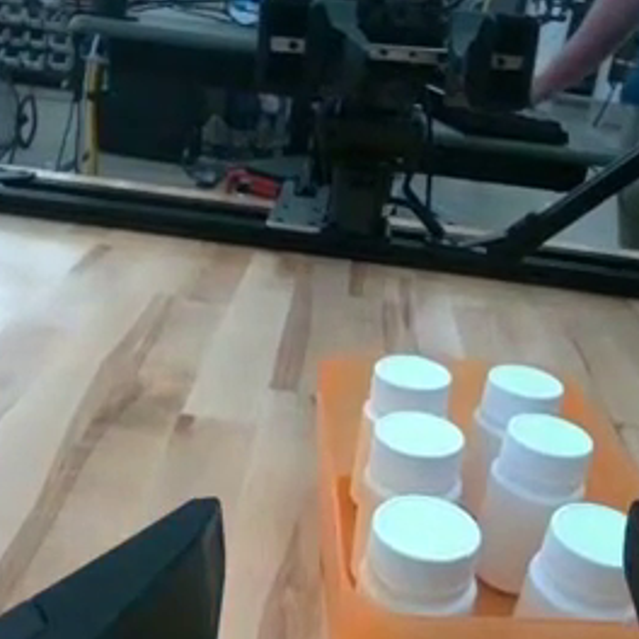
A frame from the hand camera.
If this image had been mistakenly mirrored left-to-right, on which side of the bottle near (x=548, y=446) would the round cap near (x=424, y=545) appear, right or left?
Right
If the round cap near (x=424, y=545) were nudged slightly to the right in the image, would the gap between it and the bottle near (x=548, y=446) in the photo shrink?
Yes
